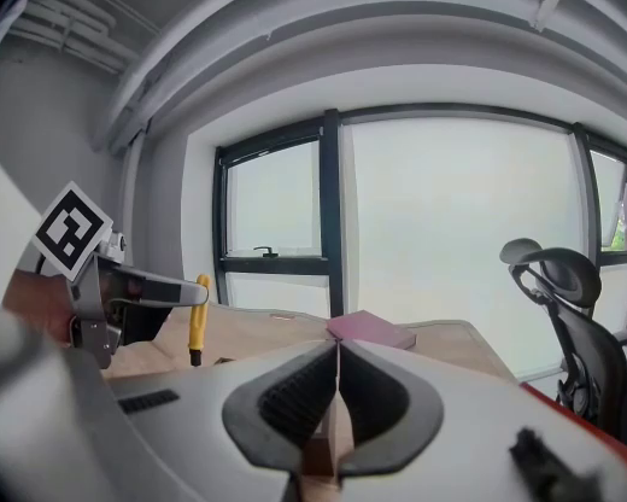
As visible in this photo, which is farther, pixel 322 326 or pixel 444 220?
pixel 444 220

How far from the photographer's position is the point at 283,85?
2.416ft

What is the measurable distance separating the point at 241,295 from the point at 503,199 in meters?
1.812

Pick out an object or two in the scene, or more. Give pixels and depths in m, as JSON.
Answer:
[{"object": "screwdriver", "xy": [197, 319], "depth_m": 0.197}]

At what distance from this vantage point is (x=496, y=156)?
643mm

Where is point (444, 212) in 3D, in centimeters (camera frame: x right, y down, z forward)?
(68.2, -20.3, 79.8)

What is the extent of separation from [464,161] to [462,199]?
0.226m

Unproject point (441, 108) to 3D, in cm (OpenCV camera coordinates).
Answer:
(68.6, -80.6, 69.8)

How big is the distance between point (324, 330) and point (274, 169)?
3.418 ft

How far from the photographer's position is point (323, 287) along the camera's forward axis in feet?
3.476

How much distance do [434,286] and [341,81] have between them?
1152 mm

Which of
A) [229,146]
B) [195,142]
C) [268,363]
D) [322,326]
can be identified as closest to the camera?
[268,363]

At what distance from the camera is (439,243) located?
0.819m

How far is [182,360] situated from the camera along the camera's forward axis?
402 mm

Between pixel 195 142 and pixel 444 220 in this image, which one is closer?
pixel 444 220

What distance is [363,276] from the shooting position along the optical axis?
0.996 m

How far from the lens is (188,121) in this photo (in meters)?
1.057

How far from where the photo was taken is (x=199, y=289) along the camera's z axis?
194 mm
